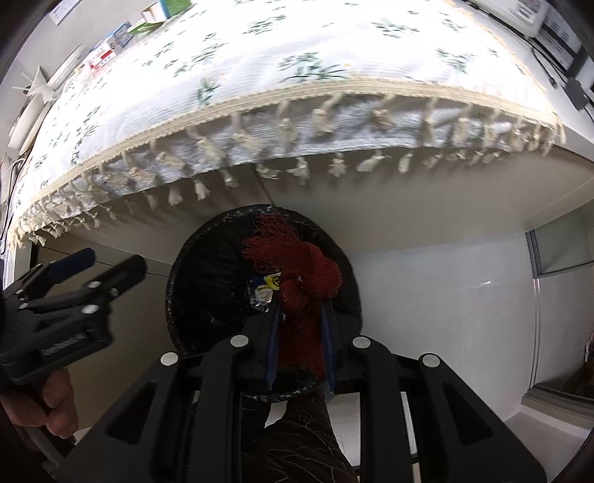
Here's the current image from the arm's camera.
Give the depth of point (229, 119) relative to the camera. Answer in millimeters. 116 millimeters.
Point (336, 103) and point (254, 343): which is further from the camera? Point (336, 103).
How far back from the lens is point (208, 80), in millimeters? 107 millimeters.
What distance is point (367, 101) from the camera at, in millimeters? 111 millimeters.
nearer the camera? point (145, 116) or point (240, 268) Point (145, 116).
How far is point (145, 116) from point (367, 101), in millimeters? 142 millimeters.
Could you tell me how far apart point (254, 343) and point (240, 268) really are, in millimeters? 408 millimeters.
